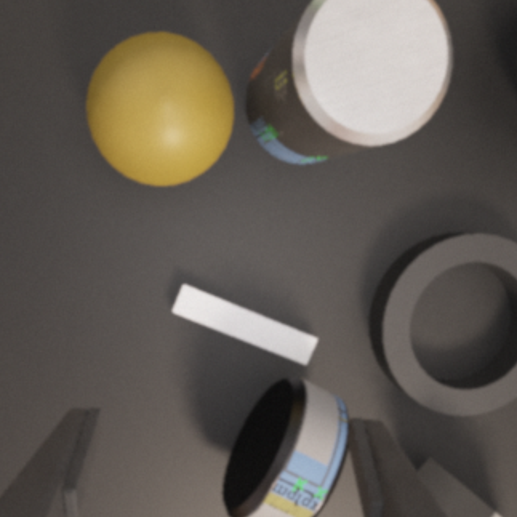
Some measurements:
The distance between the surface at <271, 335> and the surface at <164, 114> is 0.146 meters.
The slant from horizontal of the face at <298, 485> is 1°.
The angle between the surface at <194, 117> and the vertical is 64°.
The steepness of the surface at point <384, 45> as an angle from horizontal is 0°.
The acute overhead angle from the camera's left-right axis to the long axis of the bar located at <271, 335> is 23°.
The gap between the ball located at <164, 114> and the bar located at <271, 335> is 0.059 meters.
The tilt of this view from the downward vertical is 11°.
